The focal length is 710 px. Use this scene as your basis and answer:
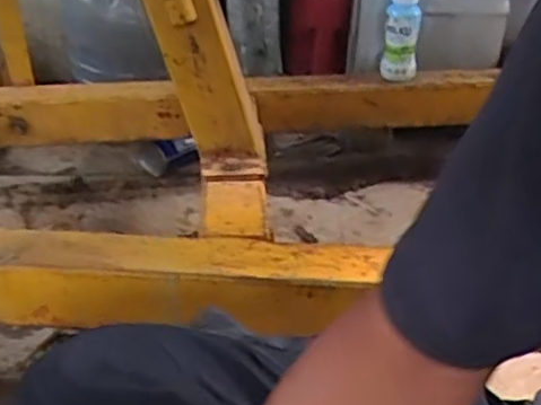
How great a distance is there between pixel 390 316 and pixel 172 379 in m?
0.159

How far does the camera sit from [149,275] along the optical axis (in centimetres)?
67.2

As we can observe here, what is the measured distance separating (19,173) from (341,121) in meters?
0.551

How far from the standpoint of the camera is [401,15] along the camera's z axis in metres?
1.061

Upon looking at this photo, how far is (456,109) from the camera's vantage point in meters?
1.184

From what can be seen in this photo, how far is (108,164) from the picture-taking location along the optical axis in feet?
3.868

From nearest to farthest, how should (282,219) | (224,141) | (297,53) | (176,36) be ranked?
(176,36) < (224,141) < (282,219) < (297,53)

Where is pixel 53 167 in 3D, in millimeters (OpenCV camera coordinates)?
(-365, -59, 1206)

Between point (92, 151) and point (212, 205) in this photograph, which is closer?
point (212, 205)

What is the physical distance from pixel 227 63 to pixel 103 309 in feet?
1.011

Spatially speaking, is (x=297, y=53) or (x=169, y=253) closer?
(x=169, y=253)

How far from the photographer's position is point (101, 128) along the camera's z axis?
3.454 feet

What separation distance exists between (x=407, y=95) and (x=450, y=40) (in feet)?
0.471

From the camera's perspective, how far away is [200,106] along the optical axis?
82.7 centimetres

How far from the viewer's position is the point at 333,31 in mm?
1249

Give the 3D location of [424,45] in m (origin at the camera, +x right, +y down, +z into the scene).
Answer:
(0.247, -0.252, 1.147)

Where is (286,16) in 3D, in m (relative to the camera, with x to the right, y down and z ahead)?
(0.028, -0.332, 1.272)

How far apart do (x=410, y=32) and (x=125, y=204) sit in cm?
51.1

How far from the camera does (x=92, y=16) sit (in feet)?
3.702

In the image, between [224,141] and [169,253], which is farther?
[224,141]

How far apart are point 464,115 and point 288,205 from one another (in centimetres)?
34.3

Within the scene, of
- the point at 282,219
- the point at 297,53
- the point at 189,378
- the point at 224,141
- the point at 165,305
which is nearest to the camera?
the point at 189,378

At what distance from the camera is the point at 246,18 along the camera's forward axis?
4.036 feet
